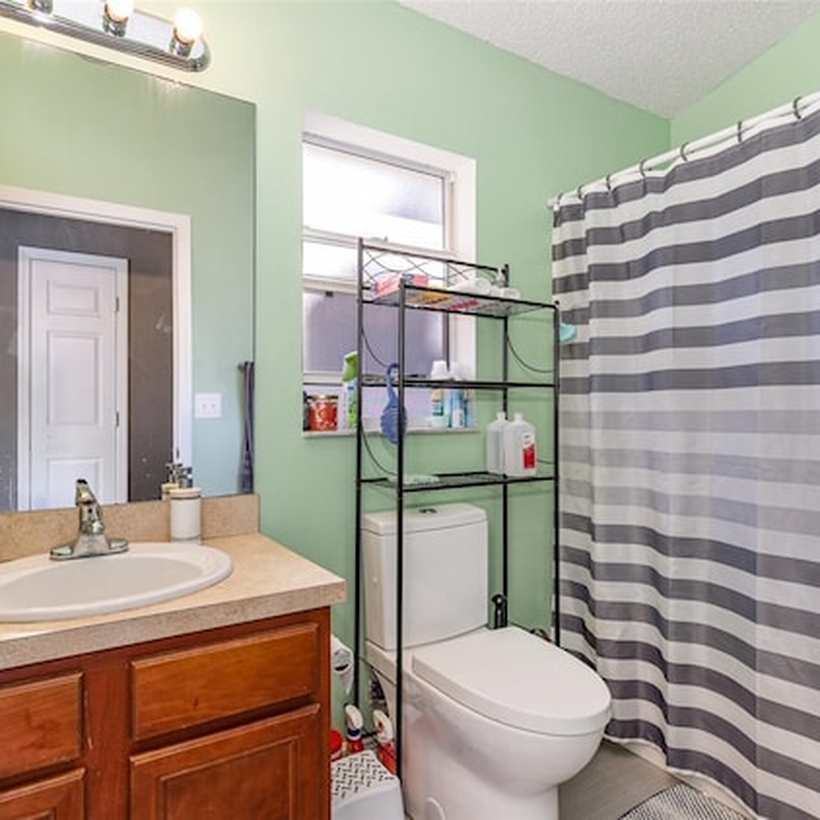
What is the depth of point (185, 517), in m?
1.438
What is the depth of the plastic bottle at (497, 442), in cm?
198.3
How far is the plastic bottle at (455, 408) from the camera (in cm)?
194.8
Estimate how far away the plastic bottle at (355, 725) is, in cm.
165.2
